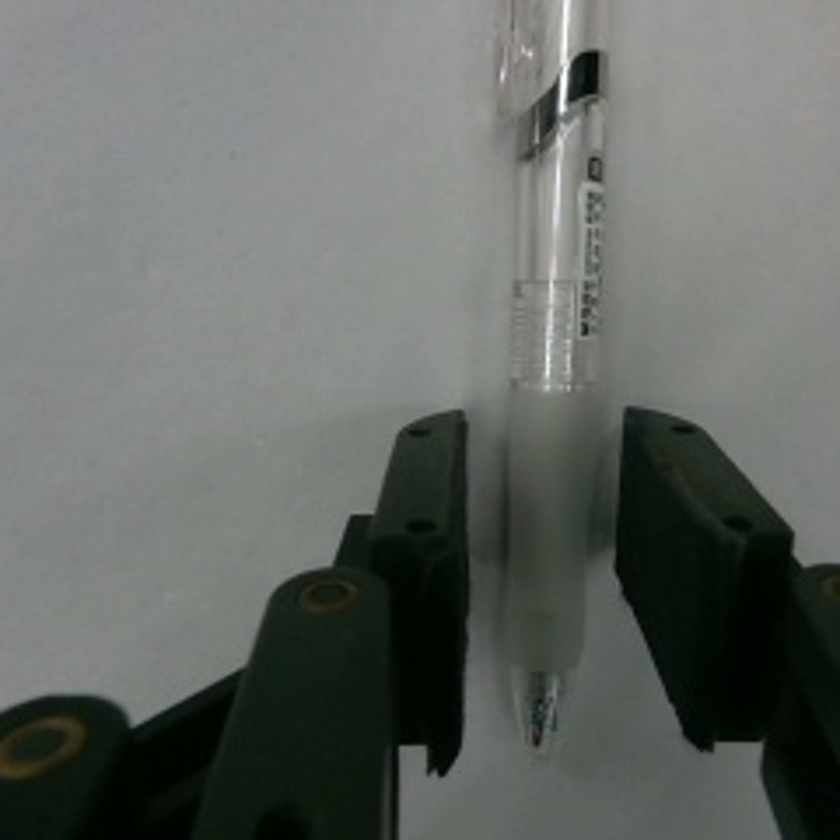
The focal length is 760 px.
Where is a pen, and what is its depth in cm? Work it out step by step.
Location: (530, 57)
Opposite edges: (512, 379), (596, 379)
Apparent size = 596 − 512 = 84 px
Actual size ≈ 1.1 cm
Depth = focal length × actual size / apparent size = 760 × 1.1 / 84 = 10.0 cm
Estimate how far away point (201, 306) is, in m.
0.107
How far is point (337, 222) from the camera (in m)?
0.106
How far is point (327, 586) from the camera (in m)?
0.068
